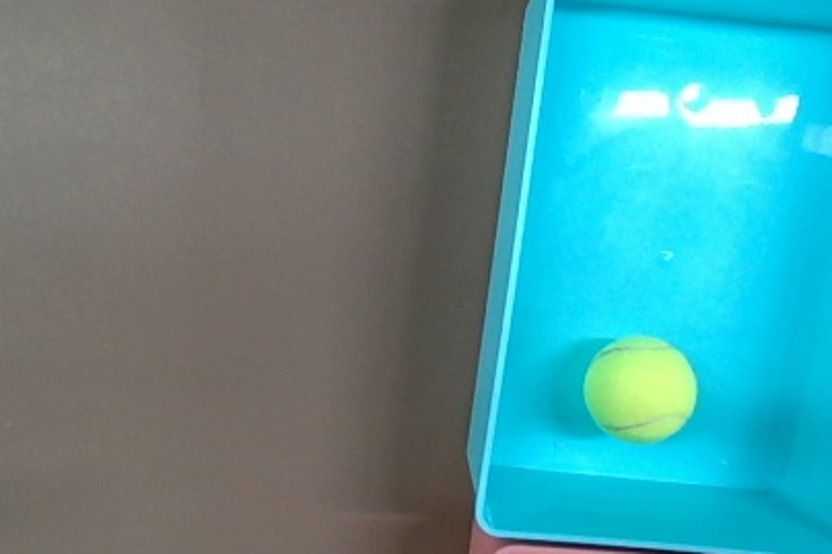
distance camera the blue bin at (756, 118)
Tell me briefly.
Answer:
Maybe 19.7 inches.
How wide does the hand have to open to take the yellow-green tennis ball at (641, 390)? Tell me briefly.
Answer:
Maybe 2.6 inches.
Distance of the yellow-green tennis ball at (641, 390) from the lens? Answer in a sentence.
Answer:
The camera is 18.7 inches from the yellow-green tennis ball at (641, 390).
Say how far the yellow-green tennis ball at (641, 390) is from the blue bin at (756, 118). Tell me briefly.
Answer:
Roughly 7.6 inches in a straight line.
